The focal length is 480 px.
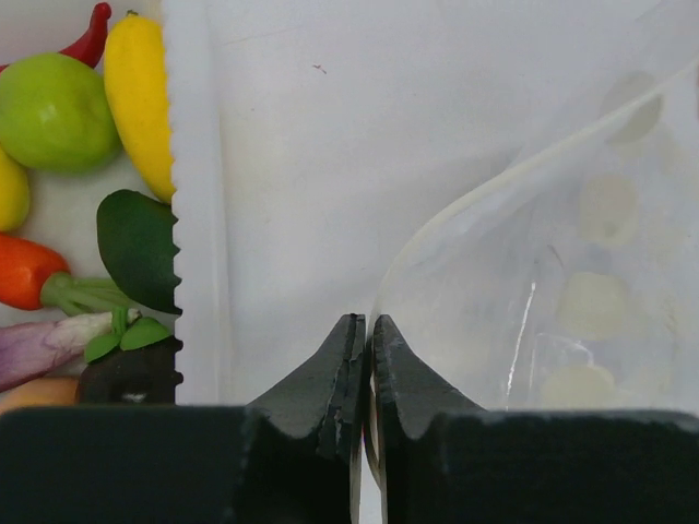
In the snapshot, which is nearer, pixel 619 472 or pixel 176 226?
pixel 619 472

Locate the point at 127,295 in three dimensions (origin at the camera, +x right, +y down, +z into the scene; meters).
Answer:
(-0.130, 0.020, 0.280)

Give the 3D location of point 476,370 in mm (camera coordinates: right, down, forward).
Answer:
(83, 71, 302)

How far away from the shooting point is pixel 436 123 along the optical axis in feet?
1.136

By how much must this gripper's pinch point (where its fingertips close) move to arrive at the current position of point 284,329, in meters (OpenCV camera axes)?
(-0.050, 0.024, 0.173)

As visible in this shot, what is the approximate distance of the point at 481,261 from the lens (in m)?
0.317

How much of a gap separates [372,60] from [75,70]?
199mm

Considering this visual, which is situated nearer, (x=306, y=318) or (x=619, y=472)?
(x=619, y=472)

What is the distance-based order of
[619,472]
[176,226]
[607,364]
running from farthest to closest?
1. [607,364]
2. [176,226]
3. [619,472]

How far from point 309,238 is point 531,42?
228mm

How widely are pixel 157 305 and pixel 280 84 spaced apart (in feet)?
0.612

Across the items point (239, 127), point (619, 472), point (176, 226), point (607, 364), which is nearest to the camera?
point (619, 472)

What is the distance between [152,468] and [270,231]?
0.309 meters

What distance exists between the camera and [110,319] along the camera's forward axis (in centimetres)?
26.7

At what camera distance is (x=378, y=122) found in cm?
34.8

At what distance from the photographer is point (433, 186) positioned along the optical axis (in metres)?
0.337

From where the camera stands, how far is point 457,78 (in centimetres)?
35.2

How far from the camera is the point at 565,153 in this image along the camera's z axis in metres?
0.336

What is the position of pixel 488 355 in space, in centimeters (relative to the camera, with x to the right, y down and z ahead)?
(9.1, 6.2, 30.6)

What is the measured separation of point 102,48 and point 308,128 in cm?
14.4

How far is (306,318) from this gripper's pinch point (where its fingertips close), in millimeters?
179

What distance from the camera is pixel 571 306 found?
31.5 cm

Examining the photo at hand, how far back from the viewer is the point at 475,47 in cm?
35.7

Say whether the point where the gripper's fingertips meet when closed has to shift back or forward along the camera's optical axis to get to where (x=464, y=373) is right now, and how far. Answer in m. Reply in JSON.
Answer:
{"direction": "forward", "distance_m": 0.152}

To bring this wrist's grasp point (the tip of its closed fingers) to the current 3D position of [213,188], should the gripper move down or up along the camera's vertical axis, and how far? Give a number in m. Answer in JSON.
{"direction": "up", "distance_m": 0.051}

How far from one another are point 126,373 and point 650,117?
1.274 feet

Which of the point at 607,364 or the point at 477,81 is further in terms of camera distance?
the point at 477,81
